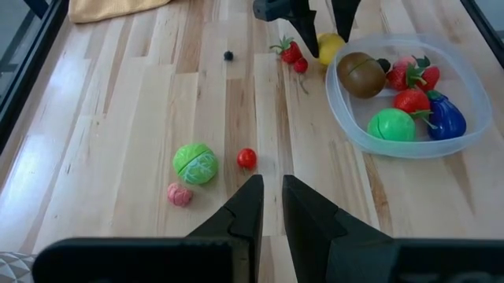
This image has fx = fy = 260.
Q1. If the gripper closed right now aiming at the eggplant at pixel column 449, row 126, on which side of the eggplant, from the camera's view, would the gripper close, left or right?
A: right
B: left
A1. B

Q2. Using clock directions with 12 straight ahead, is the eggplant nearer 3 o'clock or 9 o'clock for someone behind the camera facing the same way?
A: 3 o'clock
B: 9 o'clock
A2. A

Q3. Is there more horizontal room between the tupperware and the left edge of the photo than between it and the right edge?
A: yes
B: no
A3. A

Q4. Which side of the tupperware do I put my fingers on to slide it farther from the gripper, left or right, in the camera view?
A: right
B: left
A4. B

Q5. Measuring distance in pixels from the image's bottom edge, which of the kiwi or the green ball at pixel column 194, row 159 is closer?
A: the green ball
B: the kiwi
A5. A

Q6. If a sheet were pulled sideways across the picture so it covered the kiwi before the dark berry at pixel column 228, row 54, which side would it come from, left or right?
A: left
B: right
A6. B

